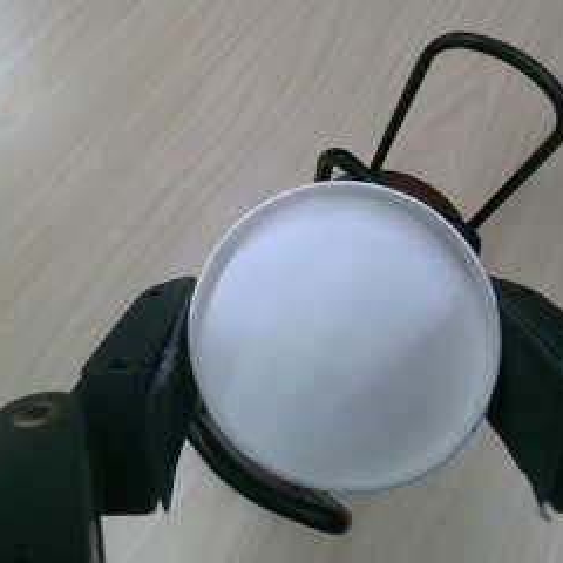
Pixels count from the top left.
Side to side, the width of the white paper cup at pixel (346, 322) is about 5.1 cm.
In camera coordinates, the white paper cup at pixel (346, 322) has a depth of 8.4 cm.
